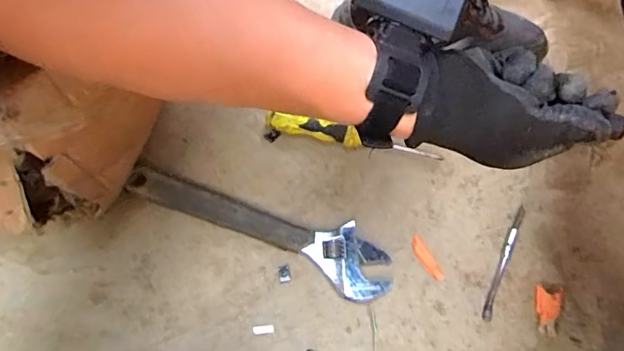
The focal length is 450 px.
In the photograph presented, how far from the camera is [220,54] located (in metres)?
0.243

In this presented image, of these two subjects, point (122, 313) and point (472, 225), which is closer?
point (122, 313)

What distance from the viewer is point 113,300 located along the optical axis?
17.50 inches

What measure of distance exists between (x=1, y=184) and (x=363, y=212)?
1.119ft

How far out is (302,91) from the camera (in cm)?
26.4

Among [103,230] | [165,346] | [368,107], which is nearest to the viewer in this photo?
[368,107]

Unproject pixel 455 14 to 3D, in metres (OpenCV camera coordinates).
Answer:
(0.090, -0.101, 0.285)

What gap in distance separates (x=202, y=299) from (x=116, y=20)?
30.3cm

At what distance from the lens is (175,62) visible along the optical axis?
0.235m

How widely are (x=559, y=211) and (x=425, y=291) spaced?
18.3cm

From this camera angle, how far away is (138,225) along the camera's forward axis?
1.560 ft

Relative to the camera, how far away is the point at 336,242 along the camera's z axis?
0.460m

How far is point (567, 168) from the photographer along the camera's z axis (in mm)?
527

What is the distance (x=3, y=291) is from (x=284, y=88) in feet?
1.221

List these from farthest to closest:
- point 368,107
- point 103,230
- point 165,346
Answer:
point 103,230 → point 165,346 → point 368,107

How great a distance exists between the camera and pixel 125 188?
483 millimetres

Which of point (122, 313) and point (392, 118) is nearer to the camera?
point (392, 118)

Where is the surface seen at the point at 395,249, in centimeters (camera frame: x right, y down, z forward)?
(8.8, 7.8, 47.5)

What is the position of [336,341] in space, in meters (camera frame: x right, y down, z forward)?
(0.023, 0.160, 0.434)

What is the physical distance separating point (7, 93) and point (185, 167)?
207mm

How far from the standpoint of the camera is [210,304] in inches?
17.52

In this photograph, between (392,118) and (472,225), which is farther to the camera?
(472,225)
